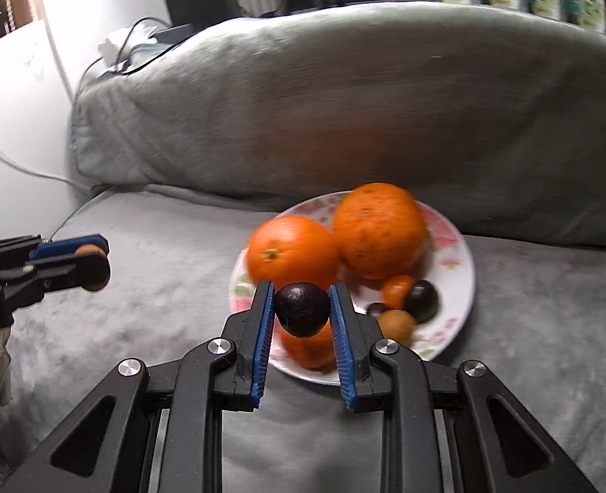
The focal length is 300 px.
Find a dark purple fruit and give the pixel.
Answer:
(302,308)

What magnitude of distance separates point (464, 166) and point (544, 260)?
116 millimetres

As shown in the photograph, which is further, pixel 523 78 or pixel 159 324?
pixel 159 324

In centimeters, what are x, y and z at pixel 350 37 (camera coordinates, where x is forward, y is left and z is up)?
(16.7, -3.5, 14.6)

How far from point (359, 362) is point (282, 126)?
0.686ft

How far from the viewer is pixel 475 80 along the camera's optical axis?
15.3 cm

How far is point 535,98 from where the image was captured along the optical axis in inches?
5.45

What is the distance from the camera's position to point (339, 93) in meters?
0.199

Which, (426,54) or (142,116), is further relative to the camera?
(142,116)

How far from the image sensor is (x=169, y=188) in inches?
15.59

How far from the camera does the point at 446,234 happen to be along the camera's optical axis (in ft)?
0.700

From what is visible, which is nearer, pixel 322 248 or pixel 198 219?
pixel 322 248

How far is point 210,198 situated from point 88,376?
262 mm

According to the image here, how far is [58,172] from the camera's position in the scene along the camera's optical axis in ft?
1.309

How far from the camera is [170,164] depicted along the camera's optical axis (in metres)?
0.346

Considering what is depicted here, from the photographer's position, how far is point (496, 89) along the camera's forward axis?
0.150 m

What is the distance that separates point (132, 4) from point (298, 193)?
0.608 meters

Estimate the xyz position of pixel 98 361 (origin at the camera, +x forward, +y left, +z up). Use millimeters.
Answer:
(215, 192, -115)
